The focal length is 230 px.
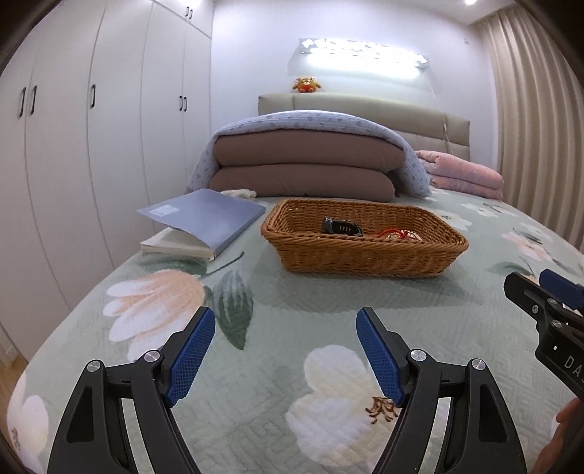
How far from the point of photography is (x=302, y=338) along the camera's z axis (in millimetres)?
201

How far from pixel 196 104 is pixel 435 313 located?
6.669 feet

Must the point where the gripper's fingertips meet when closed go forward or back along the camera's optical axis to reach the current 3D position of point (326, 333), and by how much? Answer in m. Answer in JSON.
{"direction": "forward", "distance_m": 0.075}

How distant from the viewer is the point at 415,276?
0.280 metres

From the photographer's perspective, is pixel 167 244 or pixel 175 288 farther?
pixel 167 244

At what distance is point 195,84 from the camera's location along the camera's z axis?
138.4 cm

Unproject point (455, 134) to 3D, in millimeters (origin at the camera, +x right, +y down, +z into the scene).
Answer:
(1448, -994, 1351)

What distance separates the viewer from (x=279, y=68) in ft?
4.911

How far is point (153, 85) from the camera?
94.8 cm

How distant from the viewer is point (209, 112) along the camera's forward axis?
5.617 feet

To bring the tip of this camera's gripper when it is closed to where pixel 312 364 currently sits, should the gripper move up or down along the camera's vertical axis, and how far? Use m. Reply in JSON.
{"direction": "down", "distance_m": 0.063}

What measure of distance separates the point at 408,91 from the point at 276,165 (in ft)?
5.732

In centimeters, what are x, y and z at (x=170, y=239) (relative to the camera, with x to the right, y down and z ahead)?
(-22.2, -1.9, 38.8)

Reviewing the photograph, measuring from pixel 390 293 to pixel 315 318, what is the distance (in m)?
0.103

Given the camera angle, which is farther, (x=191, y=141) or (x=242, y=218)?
(x=191, y=141)

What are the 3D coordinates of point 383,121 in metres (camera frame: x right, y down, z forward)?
(0.755, -1.004, 1.447)

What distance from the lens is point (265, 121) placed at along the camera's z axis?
2.030ft

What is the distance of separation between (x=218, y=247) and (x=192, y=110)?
1.706 meters

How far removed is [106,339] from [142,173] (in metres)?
1.236

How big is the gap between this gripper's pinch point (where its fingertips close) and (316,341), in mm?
88

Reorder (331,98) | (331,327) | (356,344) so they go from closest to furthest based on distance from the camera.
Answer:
(356,344) < (331,327) < (331,98)

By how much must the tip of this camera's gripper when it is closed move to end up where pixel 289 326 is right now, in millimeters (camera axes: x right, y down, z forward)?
(2, 42, 86)

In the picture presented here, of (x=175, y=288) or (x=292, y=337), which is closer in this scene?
(x=292, y=337)

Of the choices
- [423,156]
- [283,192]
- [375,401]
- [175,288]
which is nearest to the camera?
[375,401]

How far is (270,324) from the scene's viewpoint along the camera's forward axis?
21.8cm

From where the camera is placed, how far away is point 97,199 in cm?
77.1

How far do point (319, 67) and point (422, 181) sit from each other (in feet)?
5.057
